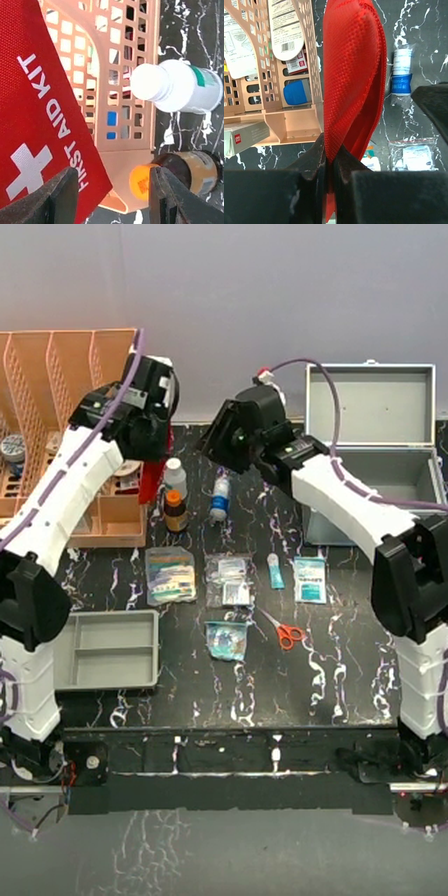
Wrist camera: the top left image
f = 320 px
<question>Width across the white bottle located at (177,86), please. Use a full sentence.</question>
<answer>In reality, the white bottle located at (177,86) is 44 mm wide.</answer>
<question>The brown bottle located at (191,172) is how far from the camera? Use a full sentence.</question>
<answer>The estimated depth of the brown bottle located at (191,172) from the camera is 276 mm.</answer>
